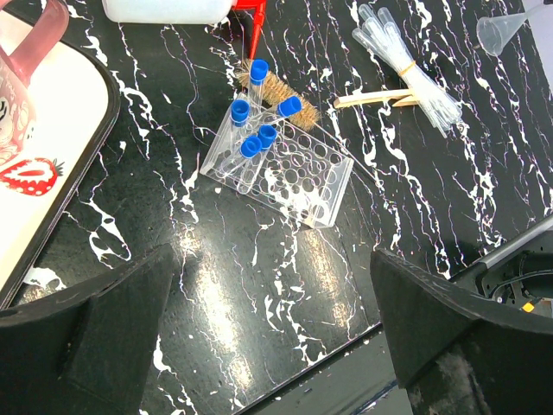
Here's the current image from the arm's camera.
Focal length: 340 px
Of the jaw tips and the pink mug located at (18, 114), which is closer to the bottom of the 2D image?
the jaw tips
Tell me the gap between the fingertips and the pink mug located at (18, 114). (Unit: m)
0.196 meters
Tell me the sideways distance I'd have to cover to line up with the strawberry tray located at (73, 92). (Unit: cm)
left 16.1 centimeters
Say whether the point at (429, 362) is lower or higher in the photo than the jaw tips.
lower
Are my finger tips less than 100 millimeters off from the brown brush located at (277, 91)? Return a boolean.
false
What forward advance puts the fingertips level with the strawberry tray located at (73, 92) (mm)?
160 millimeters
